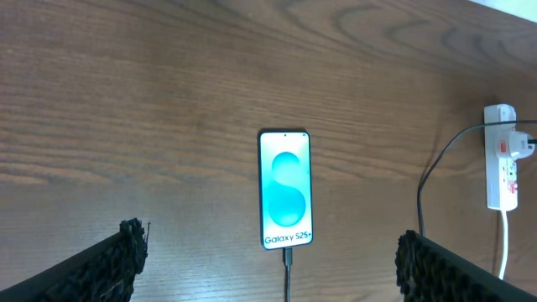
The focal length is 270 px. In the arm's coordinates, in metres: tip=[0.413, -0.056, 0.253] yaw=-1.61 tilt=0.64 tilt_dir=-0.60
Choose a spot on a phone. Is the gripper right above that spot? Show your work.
Phone: pixel (286, 209)
Spot straight below the gripper: (190, 192)
Offset right in the image ≈ 0.126 m
Offset up in the image ≈ -0.023 m
Image right, in the arm's axes = (cos(yaw), sin(yaw)) = (cos(-1.61), sin(-1.61)) = (-0.039, -0.999)
Image up, in the arm's axes = (-sin(yaw), cos(yaw)) = (0.999, -0.039)
Move = offset right · image right + offset up · image up = 0.126 · (-0.039, -0.999) + (-0.023) · (0.999, -0.039) = (-0.028, -0.125) m
New position = tip + move = (0.413, -0.056) + (-0.028, -0.125) = (0.385, -0.181) m
Distance to move = √((-0.028)² + (-0.125)²) = 0.128 m
Lined up (within 0.02 m)? 0.128 ≥ 0.02, so no
